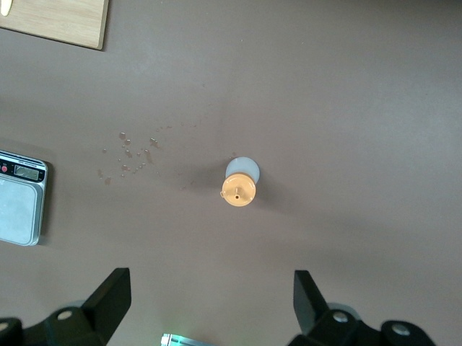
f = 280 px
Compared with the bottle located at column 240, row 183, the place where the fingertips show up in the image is lower.
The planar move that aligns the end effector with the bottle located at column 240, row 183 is 26 mm to the right and 14 mm up.
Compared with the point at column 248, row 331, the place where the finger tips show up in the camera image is higher.
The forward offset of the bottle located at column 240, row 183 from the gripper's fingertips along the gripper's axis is 275 mm.
